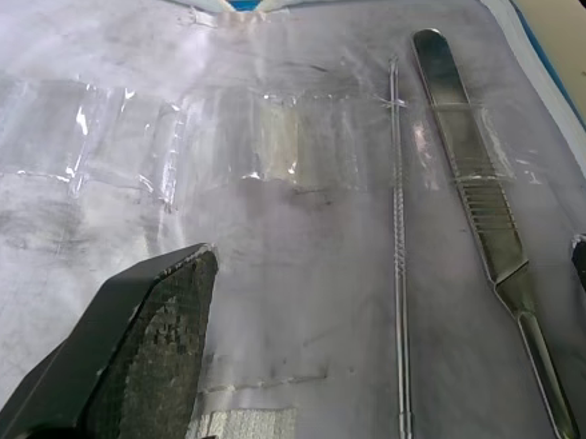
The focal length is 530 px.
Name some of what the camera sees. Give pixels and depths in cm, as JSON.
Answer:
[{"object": "ribbed grip", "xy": [493, 243], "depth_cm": 10.1}, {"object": "thin straight metal probe", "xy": [397, 287], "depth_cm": 9.9}]

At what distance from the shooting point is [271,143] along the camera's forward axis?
0.123 meters

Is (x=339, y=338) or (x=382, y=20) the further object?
(x=382, y=20)

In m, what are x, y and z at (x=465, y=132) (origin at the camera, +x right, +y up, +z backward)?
(0.041, 0.021, -0.122)

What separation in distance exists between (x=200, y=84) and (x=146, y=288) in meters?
0.080

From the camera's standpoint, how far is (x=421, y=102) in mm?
130

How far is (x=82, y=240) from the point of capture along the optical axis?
0.110m

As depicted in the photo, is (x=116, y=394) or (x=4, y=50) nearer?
(x=116, y=394)

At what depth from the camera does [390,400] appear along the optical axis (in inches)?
3.39

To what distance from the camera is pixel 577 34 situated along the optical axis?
0.157 meters

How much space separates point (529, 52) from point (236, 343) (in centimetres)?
11.4

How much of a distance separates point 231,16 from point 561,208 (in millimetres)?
114

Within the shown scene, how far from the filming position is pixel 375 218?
0.358ft

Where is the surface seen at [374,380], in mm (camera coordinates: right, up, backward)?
(14, -27, -89)

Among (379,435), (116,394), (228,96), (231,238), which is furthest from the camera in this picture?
(228,96)

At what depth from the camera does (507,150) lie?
0.116m

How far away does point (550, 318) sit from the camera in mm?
90

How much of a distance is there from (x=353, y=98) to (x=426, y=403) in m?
0.079
